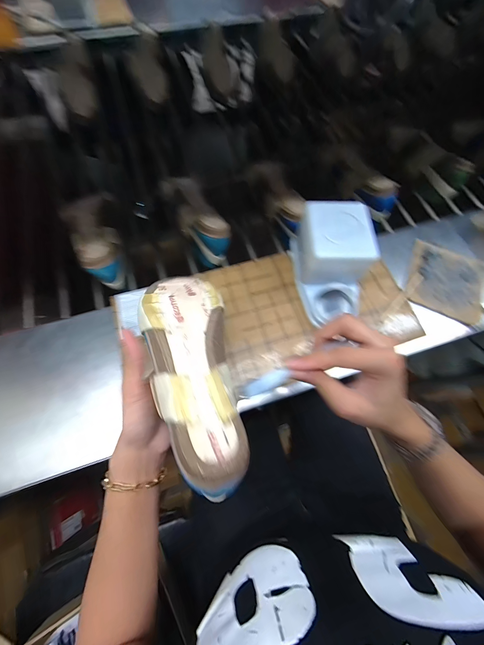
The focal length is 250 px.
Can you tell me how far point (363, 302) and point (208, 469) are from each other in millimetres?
389

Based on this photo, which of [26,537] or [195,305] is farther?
[26,537]

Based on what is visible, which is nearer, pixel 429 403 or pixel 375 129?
pixel 375 129

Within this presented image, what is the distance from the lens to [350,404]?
226 millimetres

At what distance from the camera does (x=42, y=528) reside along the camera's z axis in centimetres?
65.9

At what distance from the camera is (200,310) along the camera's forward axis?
27.6 cm

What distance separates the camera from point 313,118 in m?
0.885

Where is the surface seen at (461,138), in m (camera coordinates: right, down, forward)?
(0.608, -0.509, 0.702)

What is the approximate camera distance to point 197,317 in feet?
0.880

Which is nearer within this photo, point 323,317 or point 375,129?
point 323,317

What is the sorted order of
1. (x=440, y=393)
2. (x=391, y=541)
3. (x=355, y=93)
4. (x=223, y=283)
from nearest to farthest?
1. (x=391, y=541)
2. (x=223, y=283)
3. (x=355, y=93)
4. (x=440, y=393)

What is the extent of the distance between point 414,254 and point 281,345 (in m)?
0.347

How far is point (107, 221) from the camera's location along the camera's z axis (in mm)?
514

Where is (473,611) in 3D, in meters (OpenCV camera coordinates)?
(0.162, 0.202, 0.177)

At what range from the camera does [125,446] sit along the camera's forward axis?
25.6 cm

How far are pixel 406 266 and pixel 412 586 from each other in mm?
466

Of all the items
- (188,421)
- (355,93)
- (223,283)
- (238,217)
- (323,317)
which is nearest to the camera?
(188,421)

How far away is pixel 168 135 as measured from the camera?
0.756m

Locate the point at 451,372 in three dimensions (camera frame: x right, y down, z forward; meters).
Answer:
(0.776, 0.184, 0.939)

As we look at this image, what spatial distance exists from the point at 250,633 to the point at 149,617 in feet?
0.572

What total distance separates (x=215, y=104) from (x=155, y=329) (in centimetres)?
84.4

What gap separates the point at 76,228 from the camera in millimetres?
473

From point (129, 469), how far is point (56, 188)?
627 mm
